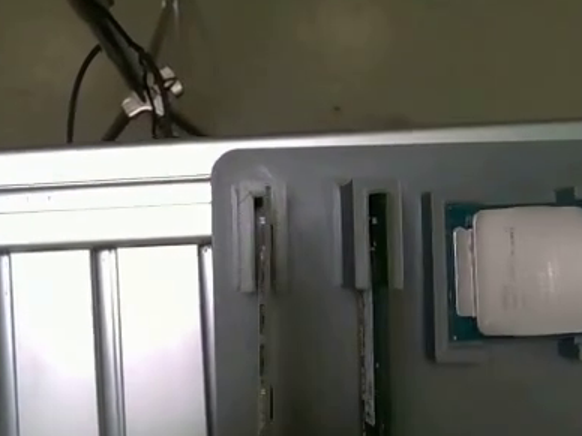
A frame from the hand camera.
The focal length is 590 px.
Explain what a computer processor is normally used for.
It carries out a computer's instructions and calculations.
I'd like the distance from the camera to the point at x=531, y=270. Reply in plain English.
Its depth is about 20.2cm.
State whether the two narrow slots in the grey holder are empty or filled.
filled
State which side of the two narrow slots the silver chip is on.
to their right
